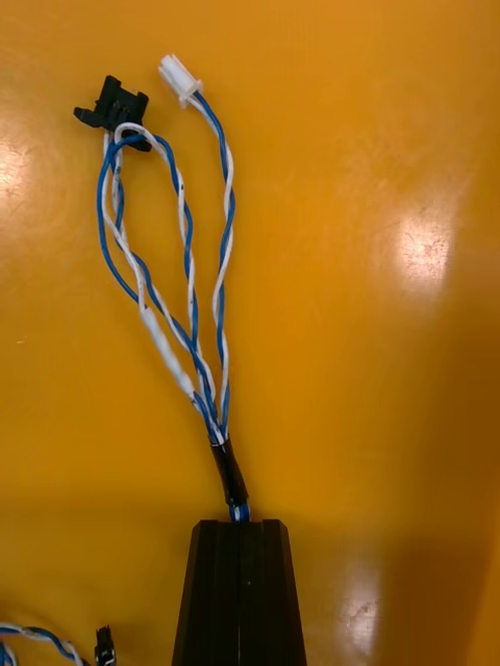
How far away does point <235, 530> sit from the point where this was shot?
It's 9.6 cm away.
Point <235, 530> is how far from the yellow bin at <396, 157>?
Close to 9.4 cm.
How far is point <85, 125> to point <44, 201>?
Roughly 1.9 cm.
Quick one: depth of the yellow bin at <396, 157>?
About 9.4 cm from the camera.
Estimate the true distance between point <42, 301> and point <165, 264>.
They're about 2.9 cm apart.
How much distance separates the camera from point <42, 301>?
The depth is 9.2 cm.
